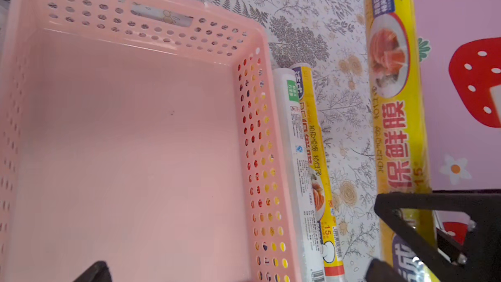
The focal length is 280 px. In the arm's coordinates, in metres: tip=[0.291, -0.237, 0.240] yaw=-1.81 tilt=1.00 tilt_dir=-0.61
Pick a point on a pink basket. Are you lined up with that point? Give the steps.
Pink basket: pixel (117, 177)
Where the gripper would land if it went straight down: (132, 256)
Offset right in the image ~ -0.026 m
Offset up in the image ~ 0.069 m
Image right, in the arm's axes = (cos(yaw), sin(yaw)) = (cos(-1.81), sin(-1.81)) = (-0.237, -0.972)
Image up, in the arm's axes = (-sin(yaw), cos(yaw)) = (0.972, -0.237)
Move = offset right * image right + offset up * image up = -0.026 * (-0.237, -0.972) + 0.069 * (0.972, -0.237) = (0.073, 0.009) m
Target = tip + move = (0.291, -0.237) + (0.073, 0.009) = (0.364, -0.228) m
Length of the move = sqrt(0.073**2 + 0.009**2) = 0.074 m
Lined up (within 0.02 m)? 0.074 >= 0.02, so no
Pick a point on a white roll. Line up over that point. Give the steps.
White roll: pixel (299, 172)
Where the gripper would land if it went straight down: (132, 256)
Offset right in the image ~ 0.179 m
Offset up in the image ~ 0.089 m
Image right, in the arm's axes = (cos(yaw), sin(yaw)) = (cos(-1.81), sin(-1.81)) = (-0.237, -0.972)
Image up, in the arm's axes = (-sin(yaw), cos(yaw)) = (0.972, -0.237)
Move = offset right * image right + offset up * image up = 0.179 * (-0.237, -0.972) + 0.089 * (0.972, -0.237) = (0.044, -0.195) m
Target = tip + move = (0.291, -0.237) + (0.044, -0.195) = (0.335, -0.432) m
Length of the move = sqrt(0.044**2 + (-0.195)**2) = 0.200 m
Lined up already (within 0.02 m)? 0.200 >= 0.02, so no
